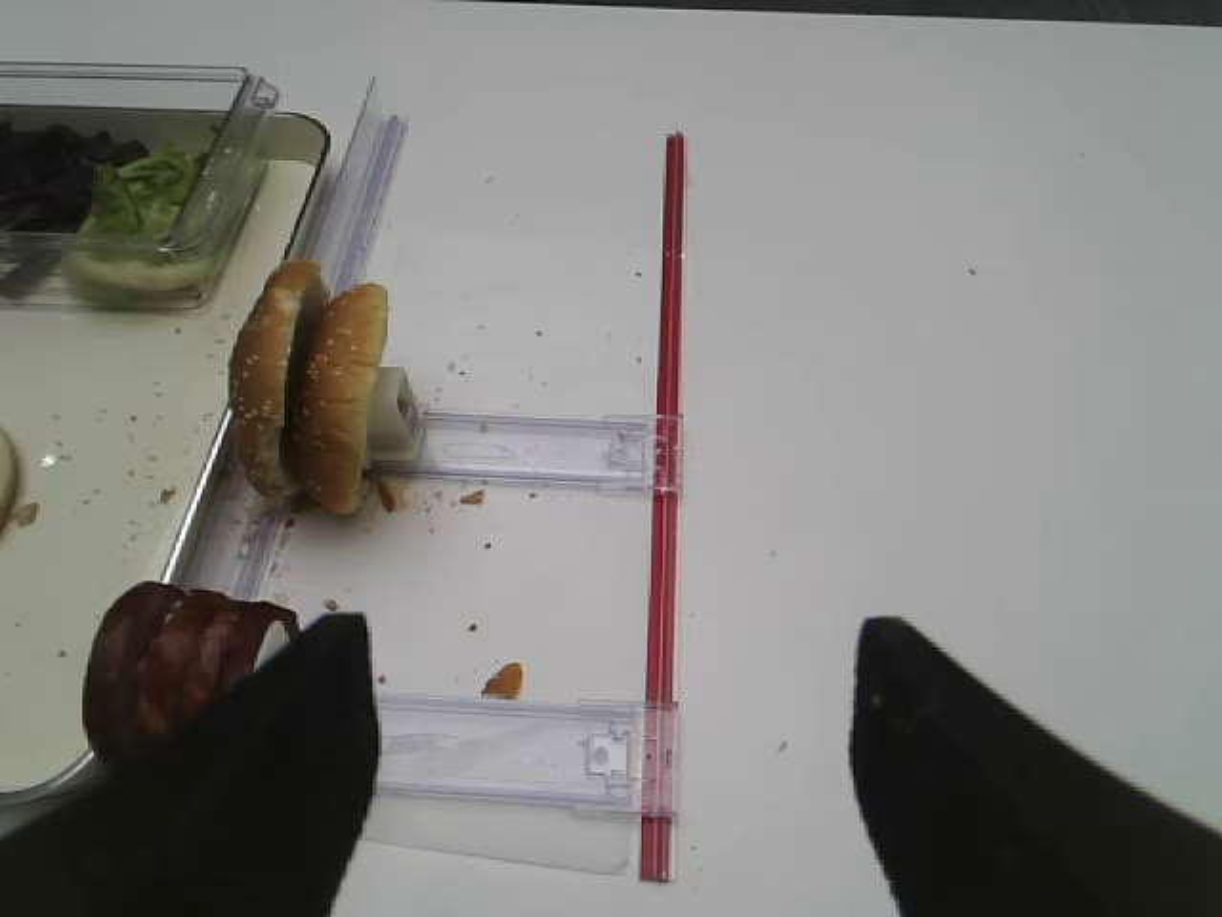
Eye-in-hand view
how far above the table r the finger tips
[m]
0.22 m
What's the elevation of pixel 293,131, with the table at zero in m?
0.02 m
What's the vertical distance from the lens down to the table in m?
0.34 m
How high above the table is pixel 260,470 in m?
0.05 m
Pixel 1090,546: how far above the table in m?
0.00 m
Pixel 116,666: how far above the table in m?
0.07 m
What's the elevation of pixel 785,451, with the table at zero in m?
0.00 m
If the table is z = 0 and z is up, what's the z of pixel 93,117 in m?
0.02 m
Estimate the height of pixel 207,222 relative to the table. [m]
0.03 m
